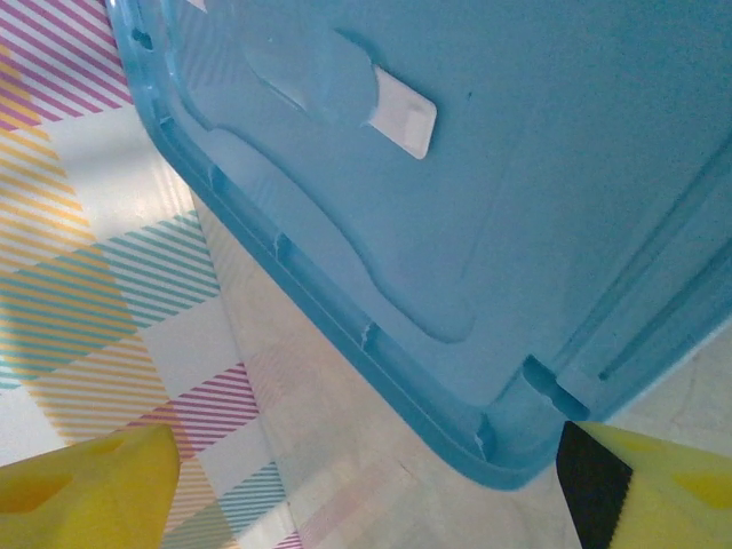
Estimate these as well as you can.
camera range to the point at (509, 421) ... 16.8 cm
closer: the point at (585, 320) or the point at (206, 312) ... the point at (585, 320)
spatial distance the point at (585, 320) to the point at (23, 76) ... 33.1 cm
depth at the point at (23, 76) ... 26.9 cm
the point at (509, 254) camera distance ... 13.6 cm
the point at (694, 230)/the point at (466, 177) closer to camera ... the point at (694, 230)
